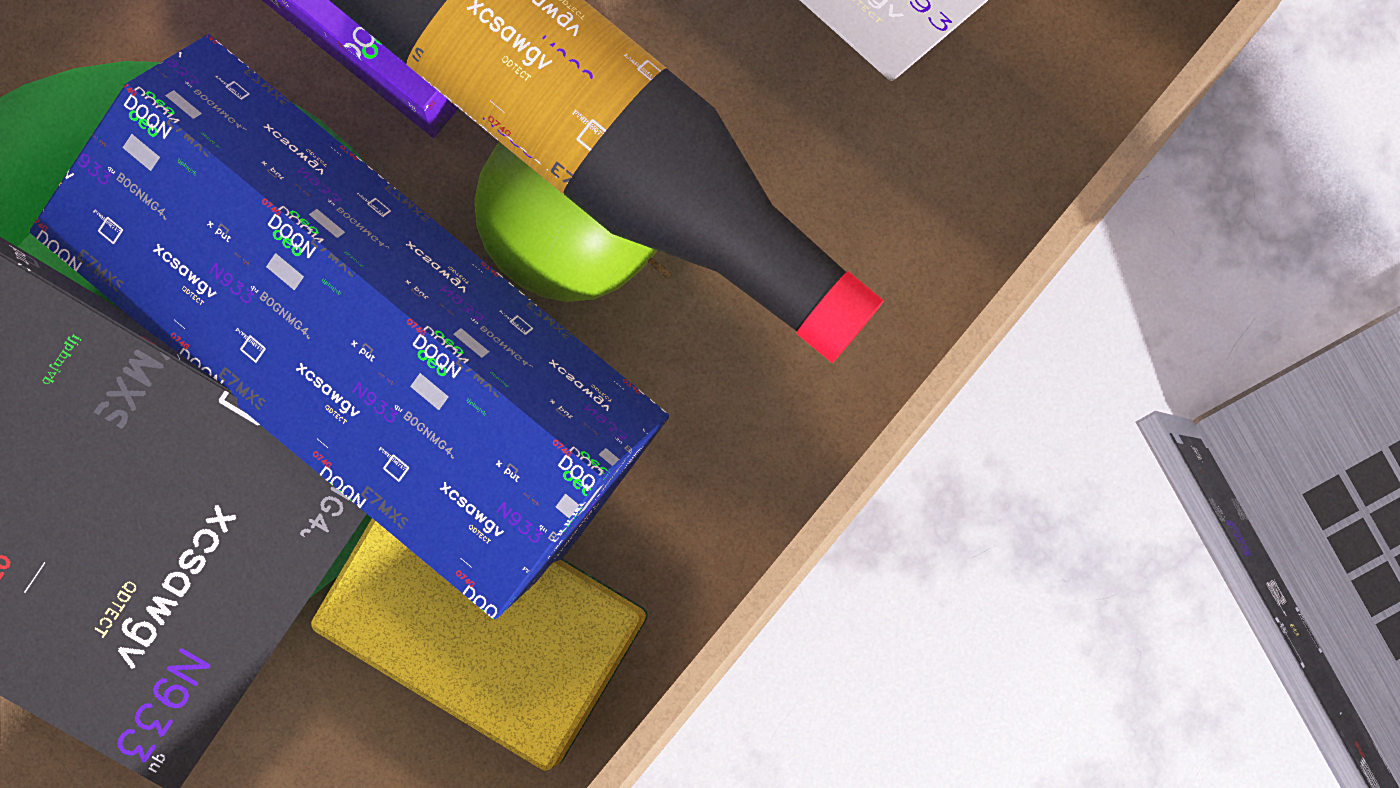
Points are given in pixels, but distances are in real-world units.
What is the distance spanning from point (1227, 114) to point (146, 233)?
42.6 cm

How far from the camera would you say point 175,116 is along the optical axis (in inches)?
75.72

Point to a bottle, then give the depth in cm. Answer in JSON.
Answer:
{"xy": [621, 145], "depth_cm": 190.7}

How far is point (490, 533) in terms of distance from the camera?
1928mm

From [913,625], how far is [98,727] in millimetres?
314

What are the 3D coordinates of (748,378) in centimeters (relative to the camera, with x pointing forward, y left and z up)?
(203.3, -1.9, 0.6)

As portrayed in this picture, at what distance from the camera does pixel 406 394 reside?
1922 mm

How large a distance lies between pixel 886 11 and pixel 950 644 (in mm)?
252

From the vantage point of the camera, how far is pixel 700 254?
192.3 centimetres

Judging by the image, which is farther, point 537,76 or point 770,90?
point 770,90

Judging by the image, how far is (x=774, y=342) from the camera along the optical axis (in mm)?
2034

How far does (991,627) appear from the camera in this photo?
2026 mm

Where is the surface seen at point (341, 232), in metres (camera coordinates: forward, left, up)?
(1.928, 0.131, 0.059)

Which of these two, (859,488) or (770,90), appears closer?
(859,488)

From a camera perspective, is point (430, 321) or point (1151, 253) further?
point (1151, 253)

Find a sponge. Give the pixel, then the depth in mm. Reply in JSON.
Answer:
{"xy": [480, 657], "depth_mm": 1976}

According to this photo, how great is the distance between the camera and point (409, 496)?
6.350 ft

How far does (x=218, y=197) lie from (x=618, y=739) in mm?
268

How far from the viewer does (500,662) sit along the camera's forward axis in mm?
1975
